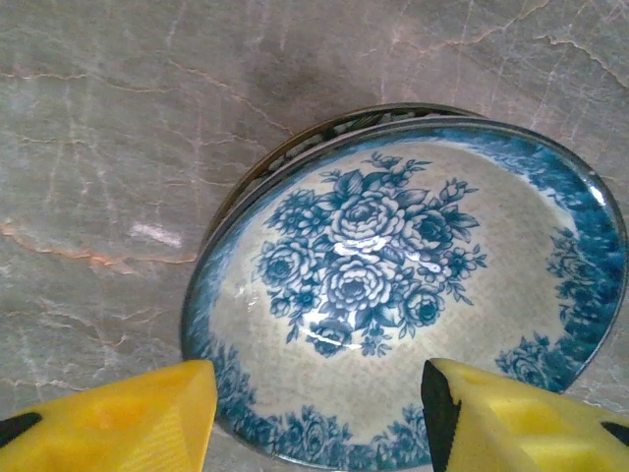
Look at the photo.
| the spot at 163,419 distance from the grey stone-look worktop seen at 98,147 (metres) | 0.116 |
| nearer the camera, the grey stone-look worktop seen at 98,147 or the spot at 249,455 | grey stone-look worktop seen at 98,147 |
| the spot at 102,235 depth value (metres) | 0.159 |
| farther one between the spot at 186,115 and the spot at 163,419 | spot at 186,115 |
| range the spot at 186,115 to the spot at 519,28 (metres) | 0.128 |
| 3D distance between the spot at 362,48 and the spot at 102,235 (metres) | 0.126 |
| the spot at 519,28 camera distance (metres) | 0.142 |
| nearer of the spot at 362,48 and the spot at 488,389 | spot at 488,389 |
